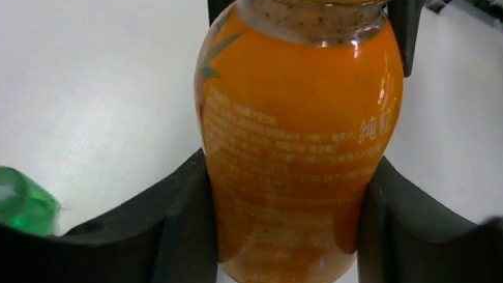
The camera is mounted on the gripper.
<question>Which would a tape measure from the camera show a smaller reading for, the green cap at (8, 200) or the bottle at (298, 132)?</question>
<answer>the bottle</answer>
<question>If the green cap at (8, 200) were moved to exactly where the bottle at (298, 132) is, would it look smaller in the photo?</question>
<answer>no</answer>
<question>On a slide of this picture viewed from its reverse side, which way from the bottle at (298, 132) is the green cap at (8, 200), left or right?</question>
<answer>right</answer>
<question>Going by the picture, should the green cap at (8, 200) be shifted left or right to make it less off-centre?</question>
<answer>right</answer>
